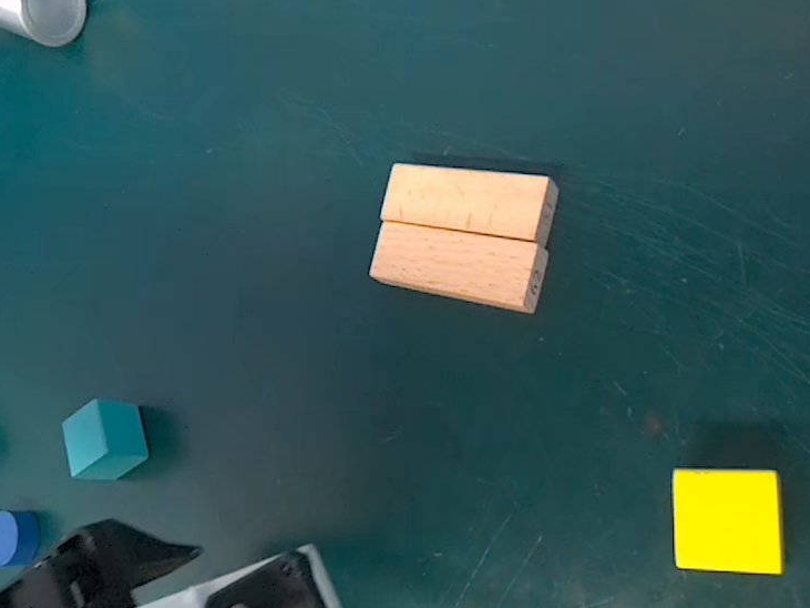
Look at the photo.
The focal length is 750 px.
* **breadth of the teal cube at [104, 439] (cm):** 4.1
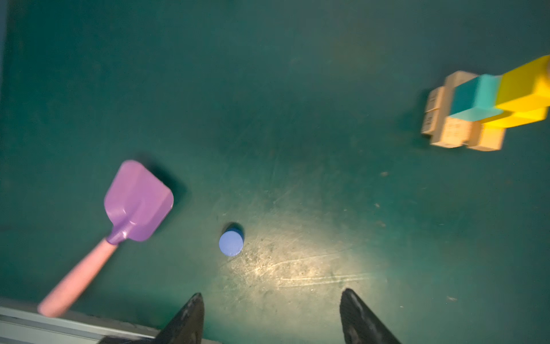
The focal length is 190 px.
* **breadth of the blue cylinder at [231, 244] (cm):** 3.4
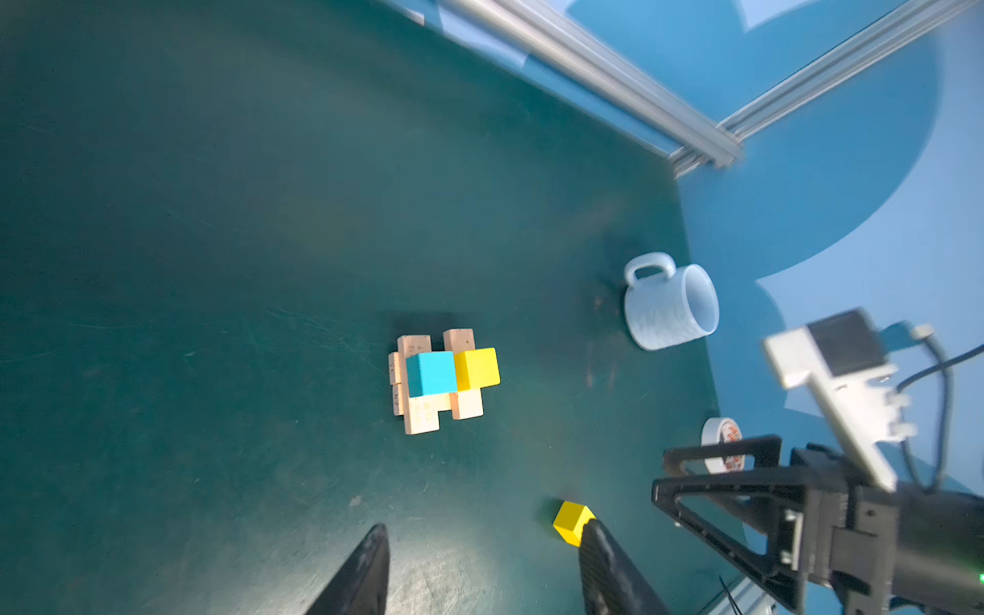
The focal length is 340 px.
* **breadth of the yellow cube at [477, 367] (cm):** 3.5
